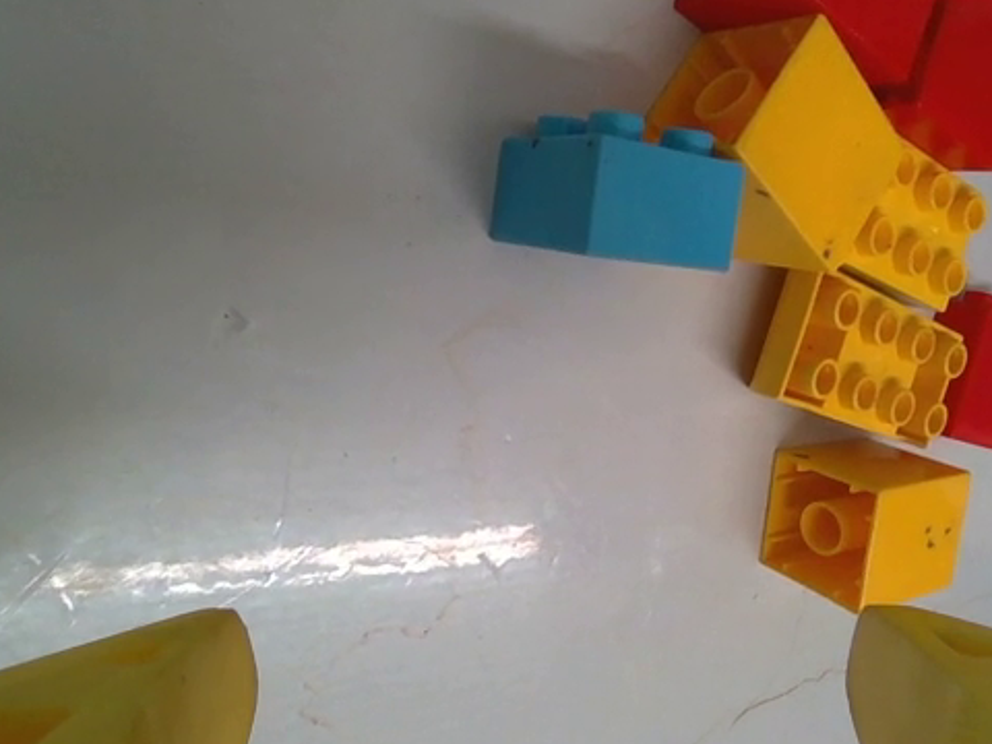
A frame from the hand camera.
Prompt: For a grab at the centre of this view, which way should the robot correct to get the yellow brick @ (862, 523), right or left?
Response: right

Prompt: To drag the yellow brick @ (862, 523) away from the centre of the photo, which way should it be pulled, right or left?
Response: right

